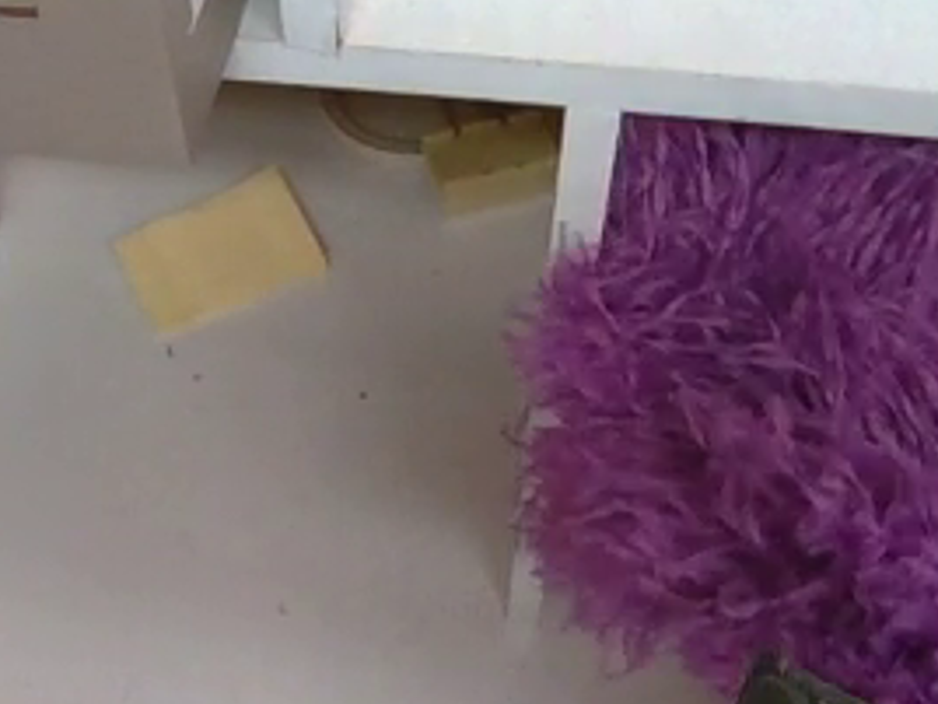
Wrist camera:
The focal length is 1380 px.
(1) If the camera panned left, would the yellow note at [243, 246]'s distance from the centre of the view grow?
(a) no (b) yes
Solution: a
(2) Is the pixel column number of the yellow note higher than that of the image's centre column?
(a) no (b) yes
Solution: a
